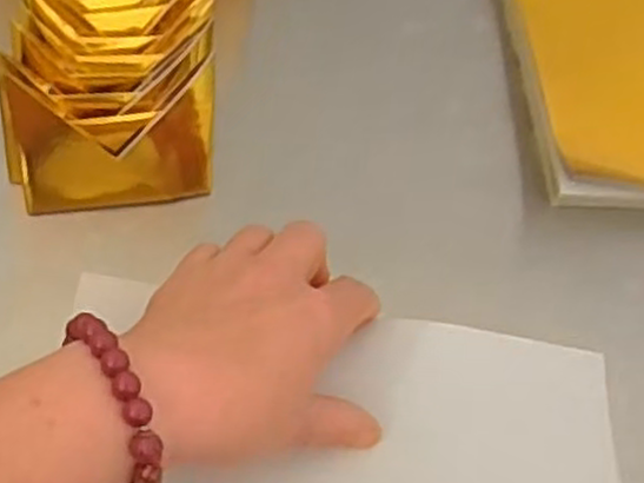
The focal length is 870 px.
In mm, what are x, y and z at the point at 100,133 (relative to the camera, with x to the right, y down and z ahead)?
(-111, -54, 425)

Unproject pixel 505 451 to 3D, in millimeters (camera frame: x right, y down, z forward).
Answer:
(75, 93, 404)

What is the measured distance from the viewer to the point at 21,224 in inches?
16.81

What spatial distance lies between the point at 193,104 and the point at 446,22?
187 millimetres

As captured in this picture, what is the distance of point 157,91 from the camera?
1.419ft

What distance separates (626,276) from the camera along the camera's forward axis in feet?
1.568

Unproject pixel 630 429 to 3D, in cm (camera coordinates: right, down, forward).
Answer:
(13.0, 8.6, 43.0)

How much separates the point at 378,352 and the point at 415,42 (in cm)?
21.4

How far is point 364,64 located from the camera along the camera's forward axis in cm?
54.1

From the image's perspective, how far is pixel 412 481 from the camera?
1.264ft

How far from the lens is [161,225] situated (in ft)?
1.453

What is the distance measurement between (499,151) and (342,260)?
0.119 metres

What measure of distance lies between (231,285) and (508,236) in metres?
0.181

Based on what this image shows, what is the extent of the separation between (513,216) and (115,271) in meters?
0.206

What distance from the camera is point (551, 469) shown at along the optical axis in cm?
40.2

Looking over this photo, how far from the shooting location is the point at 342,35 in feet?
1.809

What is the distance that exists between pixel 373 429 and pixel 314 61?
0.240m

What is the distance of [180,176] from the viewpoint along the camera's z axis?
17.83 inches
